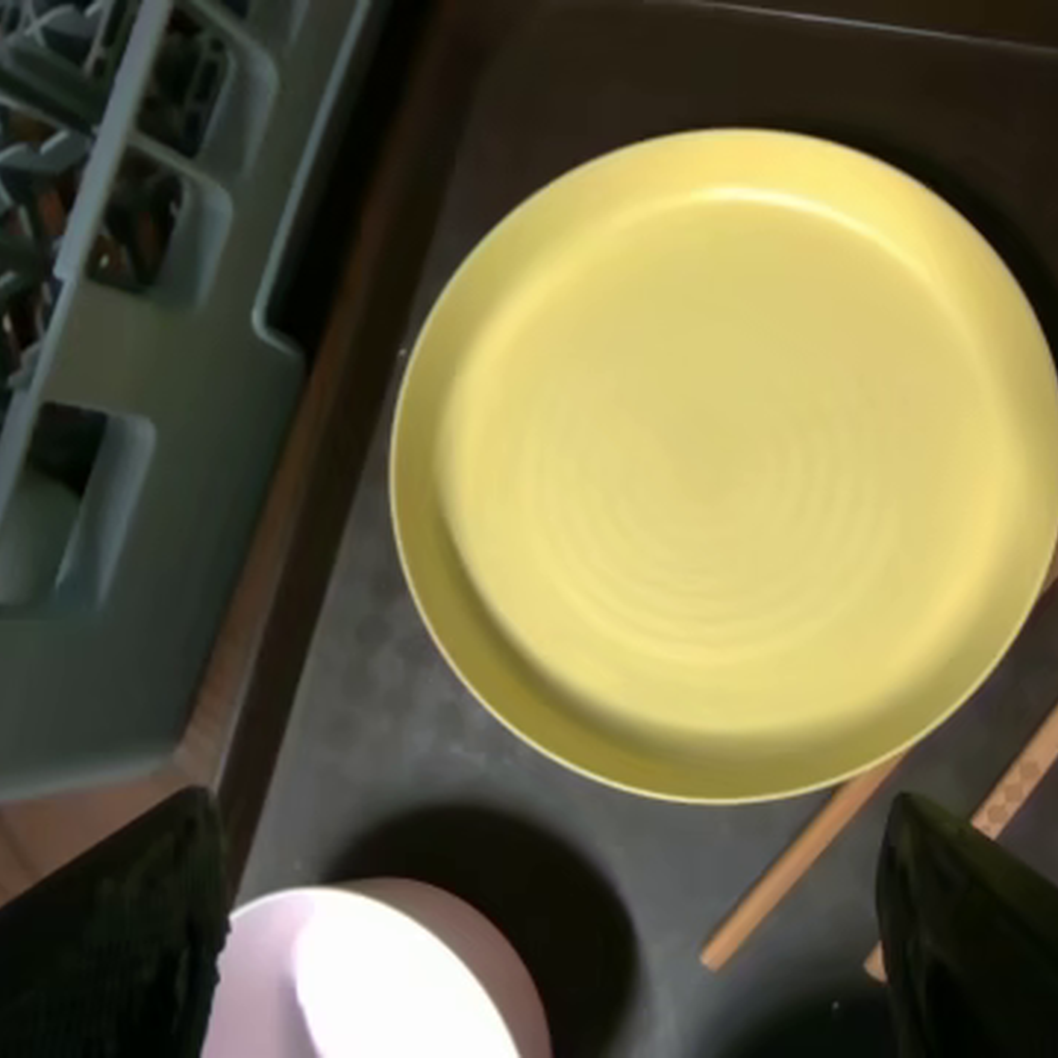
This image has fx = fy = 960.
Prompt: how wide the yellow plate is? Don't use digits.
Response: Nineteen centimetres

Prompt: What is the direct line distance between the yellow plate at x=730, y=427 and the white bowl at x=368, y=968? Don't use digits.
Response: Twenty centimetres

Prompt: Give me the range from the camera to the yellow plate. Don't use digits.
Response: Twenty-eight centimetres

